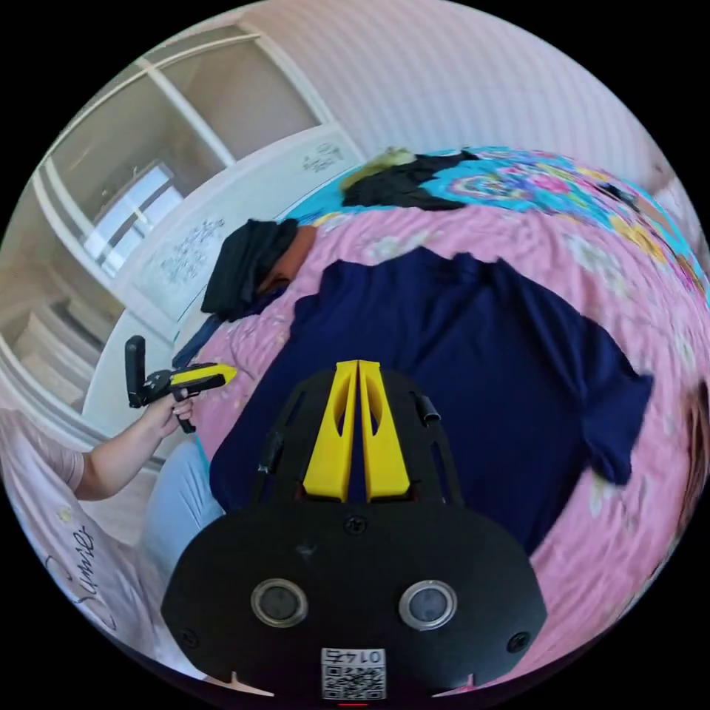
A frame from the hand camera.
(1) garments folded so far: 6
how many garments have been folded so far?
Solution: 6 garments
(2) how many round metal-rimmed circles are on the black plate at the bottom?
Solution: Two of them
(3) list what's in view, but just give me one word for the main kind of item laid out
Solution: Clothes
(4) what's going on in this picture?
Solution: A dark navy short-sleeved top is spread on a pink floral bed in front of a gripper with yellow jaws, while a person at the left holds another yellow-tipped tool.
(5) How far does the shirt at (459, 369) lie from the point of view of this shot, in mm? Number only.
Solution: 207
(6) i need the depth for the point at (245, 393)
[mm] Number only.
Solution: 376
(7) In terms of depth, which comes first from the camera: the point at (394, 203) or the point at (406, 366)?
Solution: point at (406, 366)
